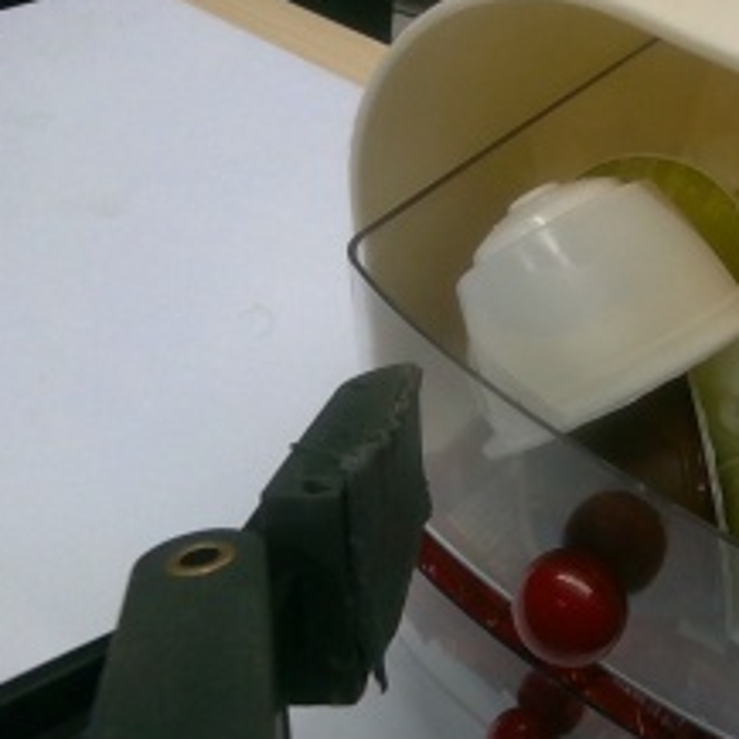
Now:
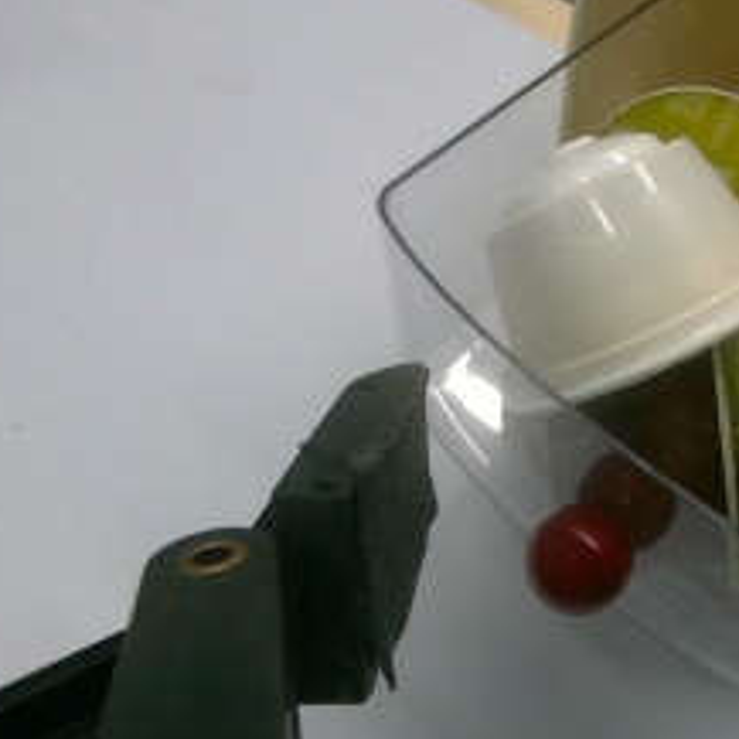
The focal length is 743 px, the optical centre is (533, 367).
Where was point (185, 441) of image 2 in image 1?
[26, 640]
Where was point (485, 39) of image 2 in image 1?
hidden
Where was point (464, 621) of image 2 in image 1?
out of view
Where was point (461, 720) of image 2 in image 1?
out of view
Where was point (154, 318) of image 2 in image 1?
[0, 490]
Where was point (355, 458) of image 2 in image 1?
on the gripper
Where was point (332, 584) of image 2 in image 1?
on the gripper
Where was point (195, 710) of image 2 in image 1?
on the gripper
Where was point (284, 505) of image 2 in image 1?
on the gripper
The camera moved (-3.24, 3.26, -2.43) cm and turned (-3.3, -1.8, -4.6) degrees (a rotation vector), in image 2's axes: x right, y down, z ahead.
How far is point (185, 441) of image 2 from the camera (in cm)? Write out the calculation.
Same point in image 1: (26, 640)
Lens distortion: small
With the camera's turn undone = (26, 640) rotated by (3.3, 1.8, 4.6) degrees = (50, 549)
Parallax in x = 50 − 185 = -135 px
Pixels from centre = 50 − 533 = -483 px
Depth = (focal length × move right − pixels from centre × move ahead) / parallax = (743 × (-3.24) − (-483) × (-2.43)) / (-135) = (-2407.32 − 1173.69) / (-135) = -3581.01 / (-135) = 26.5 cm
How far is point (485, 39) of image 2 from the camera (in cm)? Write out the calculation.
Same point in image 1: hidden, so can't triangulate
Depth by eye ≈ 46.0 cm
